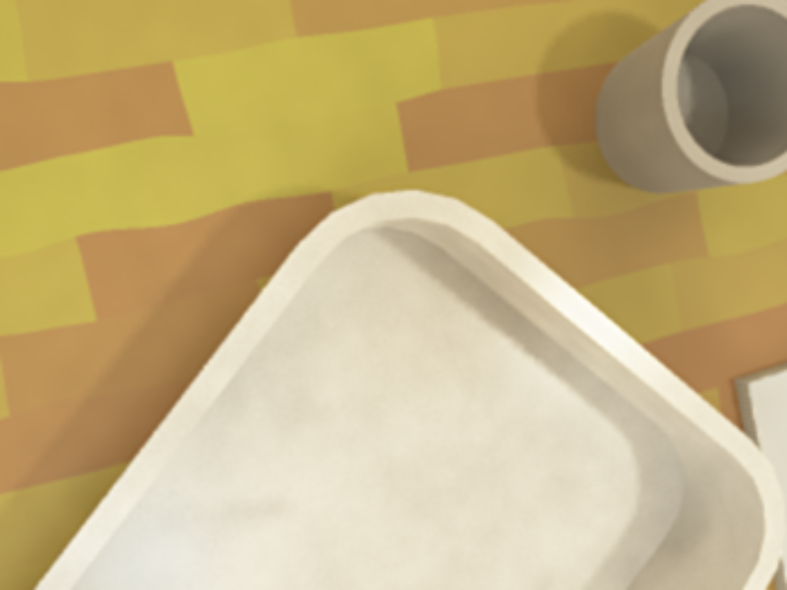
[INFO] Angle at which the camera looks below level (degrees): 81
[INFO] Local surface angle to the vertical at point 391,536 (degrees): 90
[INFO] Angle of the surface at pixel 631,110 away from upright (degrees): 2
